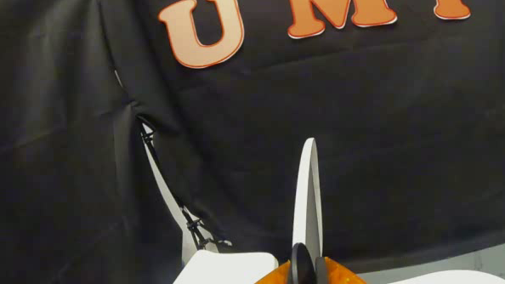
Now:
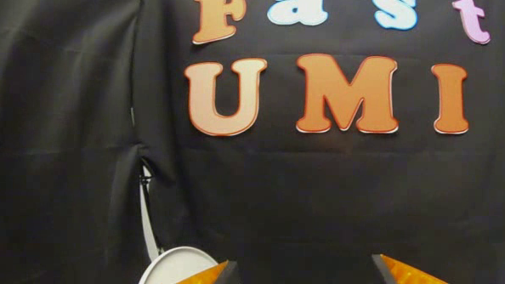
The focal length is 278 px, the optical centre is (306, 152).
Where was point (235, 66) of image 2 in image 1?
out of view
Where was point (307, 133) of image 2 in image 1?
[301, 39]
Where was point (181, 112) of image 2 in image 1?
[166, 56]
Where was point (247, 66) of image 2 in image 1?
out of view
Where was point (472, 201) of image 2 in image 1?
[494, 90]
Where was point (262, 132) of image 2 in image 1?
[253, 49]
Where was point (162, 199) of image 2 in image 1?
[171, 152]
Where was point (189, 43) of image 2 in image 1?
out of view
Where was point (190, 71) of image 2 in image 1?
[163, 15]
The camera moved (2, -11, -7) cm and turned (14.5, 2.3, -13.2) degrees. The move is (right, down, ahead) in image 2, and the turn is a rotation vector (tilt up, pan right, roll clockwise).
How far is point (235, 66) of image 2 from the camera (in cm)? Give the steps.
In image 1: out of view, so can't triangulate
Estimated depth ≈ 104.6 cm
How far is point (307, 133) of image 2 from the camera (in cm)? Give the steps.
In image 1: (301, 39)
Lens distortion: too large to triangulate
Estimated depth ≈ 103.9 cm
